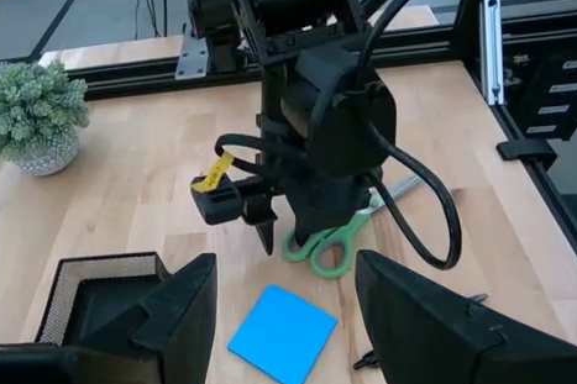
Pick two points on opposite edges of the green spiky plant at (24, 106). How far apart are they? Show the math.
Actual span ≈ 11.5 cm
Edges: (22, 63), (28, 153)
Span in the image = √((28 - 22)² + (153 - 63)²) = 90 px
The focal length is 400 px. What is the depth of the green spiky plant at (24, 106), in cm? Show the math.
Distance = focal length × actual span / span in the image = 400 × 11.5 / 90 = 51.1 cm
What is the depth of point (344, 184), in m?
0.310
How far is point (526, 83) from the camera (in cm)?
63.3
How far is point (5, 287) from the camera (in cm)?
45.3
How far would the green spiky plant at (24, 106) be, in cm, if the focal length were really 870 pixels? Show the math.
Distance = focal length × actual span / span in the image = 870 × 11.5 / 90 = 111.2 cm
